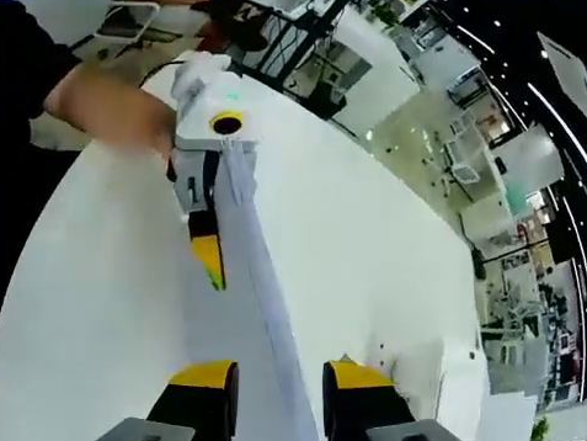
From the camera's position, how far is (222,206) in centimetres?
19.8

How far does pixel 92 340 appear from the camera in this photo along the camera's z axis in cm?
20.5

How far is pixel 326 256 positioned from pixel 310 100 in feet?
5.607

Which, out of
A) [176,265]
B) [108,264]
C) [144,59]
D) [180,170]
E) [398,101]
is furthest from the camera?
[398,101]

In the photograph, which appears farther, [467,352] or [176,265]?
[467,352]

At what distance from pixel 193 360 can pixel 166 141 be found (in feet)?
0.870

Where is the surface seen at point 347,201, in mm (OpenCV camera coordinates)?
(114, -41, 537)

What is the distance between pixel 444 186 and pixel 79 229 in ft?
12.636

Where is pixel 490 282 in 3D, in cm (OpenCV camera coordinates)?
(320.0, 89.9, 320.9)

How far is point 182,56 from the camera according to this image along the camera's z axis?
1.498ft

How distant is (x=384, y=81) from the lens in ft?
5.514

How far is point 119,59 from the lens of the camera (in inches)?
46.12

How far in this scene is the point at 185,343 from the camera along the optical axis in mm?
268

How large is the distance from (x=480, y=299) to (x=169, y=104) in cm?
387.0

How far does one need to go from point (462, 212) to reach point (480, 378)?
3450 millimetres

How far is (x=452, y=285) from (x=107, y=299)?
871mm

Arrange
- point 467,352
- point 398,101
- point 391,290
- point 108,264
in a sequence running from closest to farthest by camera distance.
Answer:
1. point 108,264
2. point 467,352
3. point 391,290
4. point 398,101

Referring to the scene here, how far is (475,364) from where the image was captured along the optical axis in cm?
36.3

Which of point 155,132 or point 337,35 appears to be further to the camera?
point 337,35

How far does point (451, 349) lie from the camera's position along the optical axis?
323 mm

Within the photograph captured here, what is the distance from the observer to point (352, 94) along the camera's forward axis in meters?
1.864

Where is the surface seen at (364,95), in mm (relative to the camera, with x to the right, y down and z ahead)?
(569, -1000, 1840)

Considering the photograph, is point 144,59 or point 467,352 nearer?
point 467,352
